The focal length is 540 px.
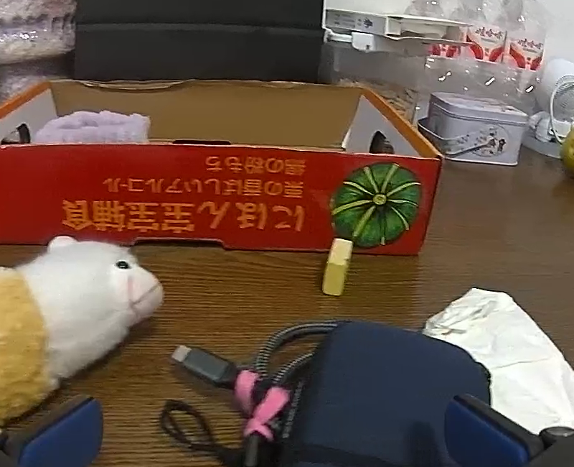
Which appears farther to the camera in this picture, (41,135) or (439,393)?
(41,135)

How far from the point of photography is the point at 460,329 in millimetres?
263

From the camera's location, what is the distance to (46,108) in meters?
0.479

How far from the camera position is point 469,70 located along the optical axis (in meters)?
0.616

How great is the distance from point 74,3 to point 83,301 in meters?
0.419

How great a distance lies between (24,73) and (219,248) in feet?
1.105

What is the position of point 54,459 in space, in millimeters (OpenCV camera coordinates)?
(-52, 50, 104)

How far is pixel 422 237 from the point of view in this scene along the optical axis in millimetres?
351

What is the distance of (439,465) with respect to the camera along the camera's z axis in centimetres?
15.2

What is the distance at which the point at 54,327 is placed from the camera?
0.196m

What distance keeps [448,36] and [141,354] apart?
458mm

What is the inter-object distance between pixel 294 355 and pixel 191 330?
0.181ft

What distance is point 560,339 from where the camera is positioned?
28.1cm

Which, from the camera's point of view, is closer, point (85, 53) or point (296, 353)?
point (296, 353)

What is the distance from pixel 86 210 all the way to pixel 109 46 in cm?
26.1

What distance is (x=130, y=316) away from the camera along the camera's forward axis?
0.230 metres

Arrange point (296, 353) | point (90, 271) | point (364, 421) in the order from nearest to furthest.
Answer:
point (364, 421) → point (90, 271) → point (296, 353)

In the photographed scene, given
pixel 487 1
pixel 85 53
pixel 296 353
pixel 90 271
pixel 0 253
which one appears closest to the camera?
pixel 90 271

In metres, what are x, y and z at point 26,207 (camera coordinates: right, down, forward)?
(-0.167, -0.019, 0.317)

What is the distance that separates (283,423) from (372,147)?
1.063ft

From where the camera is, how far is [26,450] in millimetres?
93

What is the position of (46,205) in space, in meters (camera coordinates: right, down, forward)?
(-0.153, -0.019, 0.318)

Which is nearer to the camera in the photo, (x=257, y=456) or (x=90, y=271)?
(x=257, y=456)
